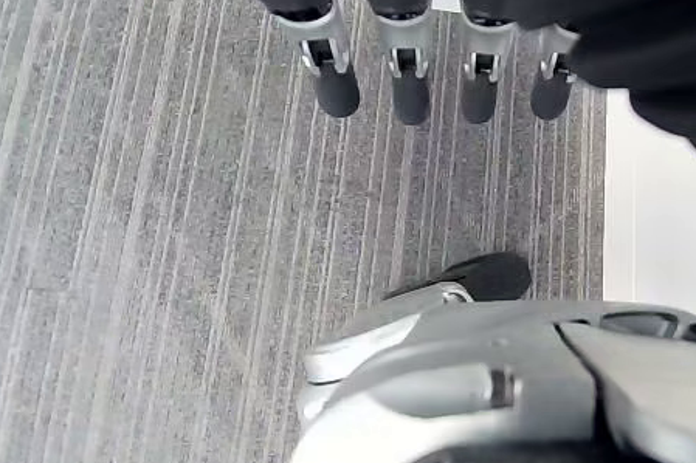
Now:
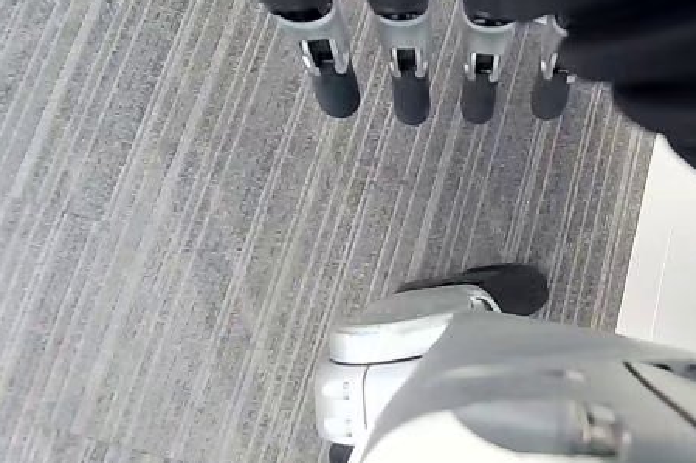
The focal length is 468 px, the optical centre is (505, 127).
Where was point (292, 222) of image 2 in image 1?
[263, 254]
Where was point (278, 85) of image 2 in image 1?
[224, 122]
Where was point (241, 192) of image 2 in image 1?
[205, 235]
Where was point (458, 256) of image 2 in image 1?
[436, 256]
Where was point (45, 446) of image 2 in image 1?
out of view
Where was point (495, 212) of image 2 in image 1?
[465, 207]
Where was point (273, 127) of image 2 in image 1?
[227, 164]
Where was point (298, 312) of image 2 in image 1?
[285, 342]
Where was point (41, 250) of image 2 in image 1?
[11, 330]
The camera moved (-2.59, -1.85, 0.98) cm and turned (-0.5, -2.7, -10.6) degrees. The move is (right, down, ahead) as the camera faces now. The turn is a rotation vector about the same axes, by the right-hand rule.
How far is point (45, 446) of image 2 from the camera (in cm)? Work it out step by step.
In image 1: out of view, so can't triangulate
Depth ≈ 46.6 cm
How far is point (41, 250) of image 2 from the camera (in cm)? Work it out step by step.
In image 1: (11, 330)
Lens distortion: too large to triangulate
Depth ≈ 48.6 cm
